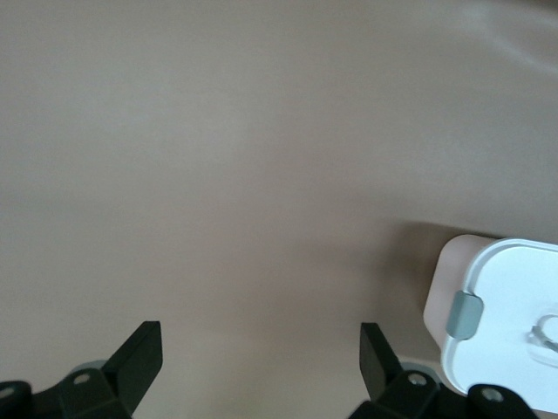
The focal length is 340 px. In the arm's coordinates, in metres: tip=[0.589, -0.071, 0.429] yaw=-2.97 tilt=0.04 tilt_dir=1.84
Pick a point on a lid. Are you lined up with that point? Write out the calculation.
Lid: pixel (502, 325)
Going straight down, the gripper lands at: (275, 216)
Offset right in the picture ≈ 0.316 m
Offset up in the picture ≈ -0.135 m
Picture right, in the arm's axes = (cos(yaw), sin(yaw)) = (cos(-2.97), sin(-2.97)) = (-0.985, -0.171)
Picture up, in the arm's axes = (-sin(yaw), cos(yaw)) = (0.171, -0.985)
Move = offset right · picture right + offset up · picture up = 0.316 · (-0.985, -0.171) + (-0.135) · (0.171, -0.985) = (-0.334, 0.079) m
New position = tip + move = (0.589, -0.071) + (-0.334, 0.079) = (0.255, 0.008) m
Distance to move = √((-0.334)² + 0.079²) = 0.343 m
Lined up (within 0.02 m)? 0.343 ≥ 0.02, so no
